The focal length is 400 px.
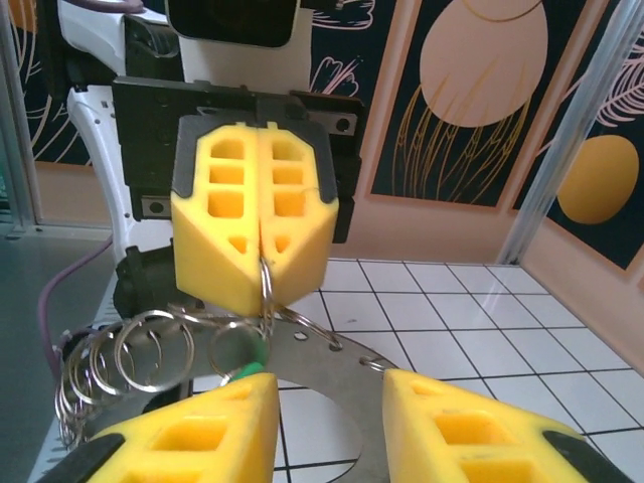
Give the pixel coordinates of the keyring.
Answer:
(316, 328)

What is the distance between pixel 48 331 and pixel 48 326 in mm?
18

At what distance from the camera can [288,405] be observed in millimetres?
472

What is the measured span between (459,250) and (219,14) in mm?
877

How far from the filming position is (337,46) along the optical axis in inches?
25.94

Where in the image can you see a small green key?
[247, 373]

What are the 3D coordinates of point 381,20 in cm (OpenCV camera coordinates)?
(10.0, -37.3, 65.4)

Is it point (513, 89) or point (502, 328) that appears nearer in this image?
point (502, 328)

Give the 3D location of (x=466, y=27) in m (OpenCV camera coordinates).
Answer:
(0.253, -0.382, 0.690)

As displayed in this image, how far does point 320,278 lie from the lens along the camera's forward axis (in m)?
0.13

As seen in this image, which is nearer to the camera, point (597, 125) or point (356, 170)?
point (356, 170)

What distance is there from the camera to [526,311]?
2.454 ft

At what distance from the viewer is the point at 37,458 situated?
0.37 metres

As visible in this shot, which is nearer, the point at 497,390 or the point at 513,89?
the point at 497,390

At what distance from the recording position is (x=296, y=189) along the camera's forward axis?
0.411 feet

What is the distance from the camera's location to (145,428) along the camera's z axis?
0.07m

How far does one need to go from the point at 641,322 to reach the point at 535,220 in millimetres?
300

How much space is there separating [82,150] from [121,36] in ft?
1.44

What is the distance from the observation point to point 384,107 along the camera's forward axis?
73.1cm
